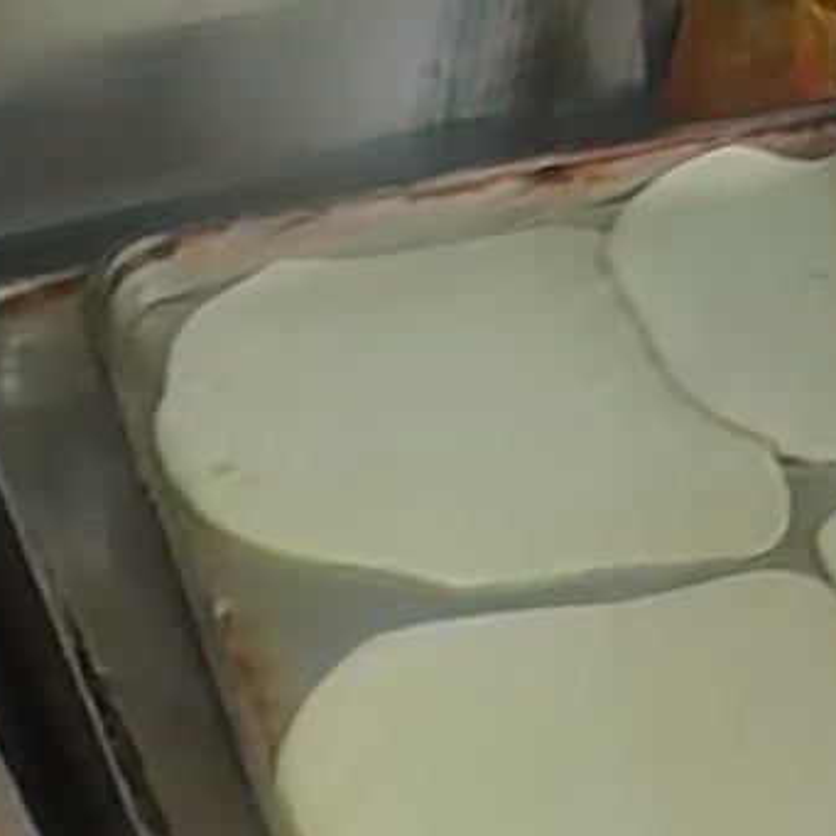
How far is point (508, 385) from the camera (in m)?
0.543
